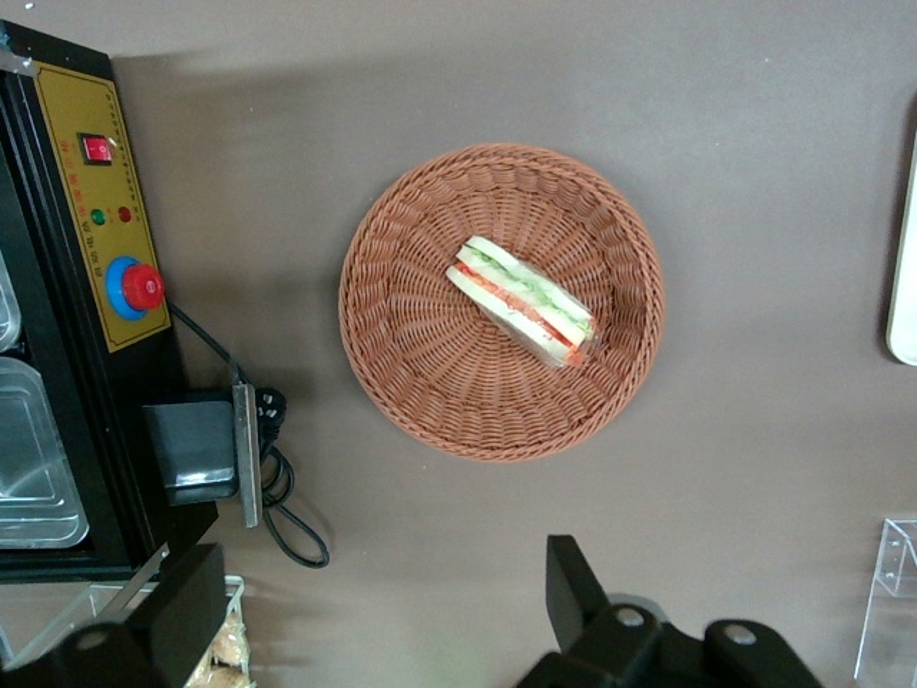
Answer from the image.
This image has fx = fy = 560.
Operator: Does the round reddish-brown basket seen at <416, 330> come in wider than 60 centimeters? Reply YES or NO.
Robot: NO
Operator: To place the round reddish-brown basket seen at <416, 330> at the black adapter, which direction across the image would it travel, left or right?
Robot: left
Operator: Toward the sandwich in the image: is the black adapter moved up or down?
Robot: up
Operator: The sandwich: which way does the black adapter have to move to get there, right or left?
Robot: right
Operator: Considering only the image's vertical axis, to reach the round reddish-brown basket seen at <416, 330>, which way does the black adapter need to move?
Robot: up
